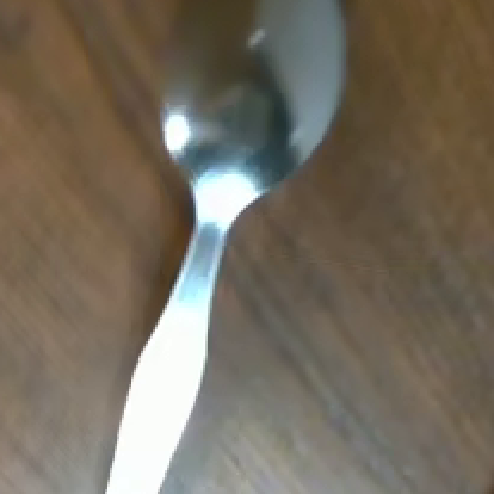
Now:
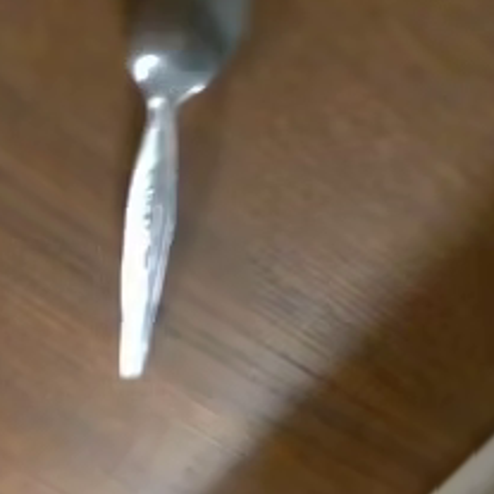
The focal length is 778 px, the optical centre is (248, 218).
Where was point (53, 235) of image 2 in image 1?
[410, 469]
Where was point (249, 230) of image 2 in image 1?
out of view
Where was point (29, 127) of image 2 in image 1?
[448, 330]
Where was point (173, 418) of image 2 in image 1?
out of view
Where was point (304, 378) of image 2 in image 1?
out of view
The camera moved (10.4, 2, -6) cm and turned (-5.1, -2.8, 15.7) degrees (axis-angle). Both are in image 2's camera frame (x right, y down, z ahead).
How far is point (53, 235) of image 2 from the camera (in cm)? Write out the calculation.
Match in image 1: (410, 469)
Lens distortion: small
Without the rotation = (410, 469) rotated by (5.1, 2.8, -15.7) degrees = (498, 341)
Disparity in x = 498 − 53 = 445 px
Pixels from centre = 498 − 248 = 250 px
Depth = (focal length × move right − pixels from centre × move ahead) / disparity = (778 × 10.4 − 250 × (-6)) / 445 = (8091.2 − (-1500)) / 445 = 9591.2 / 445 = 21.6 cm
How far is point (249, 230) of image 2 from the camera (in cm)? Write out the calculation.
Match in image 1: out of view, so can't triangulate
Depth by eye ≈ 22.0 cm
